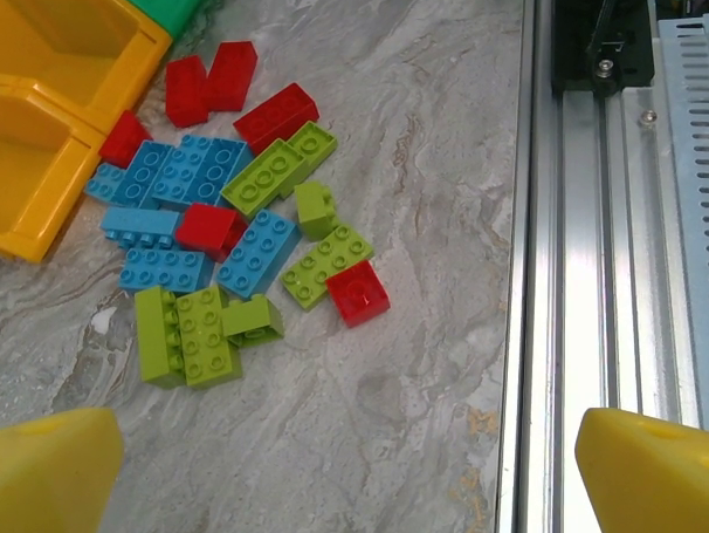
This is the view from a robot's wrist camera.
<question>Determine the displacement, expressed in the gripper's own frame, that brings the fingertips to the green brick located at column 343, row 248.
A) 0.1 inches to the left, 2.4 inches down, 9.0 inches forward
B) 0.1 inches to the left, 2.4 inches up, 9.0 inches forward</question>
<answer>A</answer>
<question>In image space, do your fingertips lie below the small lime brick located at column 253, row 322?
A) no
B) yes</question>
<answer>B</answer>
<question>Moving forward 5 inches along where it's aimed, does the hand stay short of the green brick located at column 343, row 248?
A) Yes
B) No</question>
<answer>A</answer>
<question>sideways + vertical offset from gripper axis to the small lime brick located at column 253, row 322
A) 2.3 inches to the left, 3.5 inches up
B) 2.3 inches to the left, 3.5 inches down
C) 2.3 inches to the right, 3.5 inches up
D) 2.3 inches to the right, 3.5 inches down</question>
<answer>B</answer>
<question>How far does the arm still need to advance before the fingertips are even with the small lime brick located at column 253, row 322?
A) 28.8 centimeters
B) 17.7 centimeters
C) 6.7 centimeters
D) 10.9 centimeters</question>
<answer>B</answer>
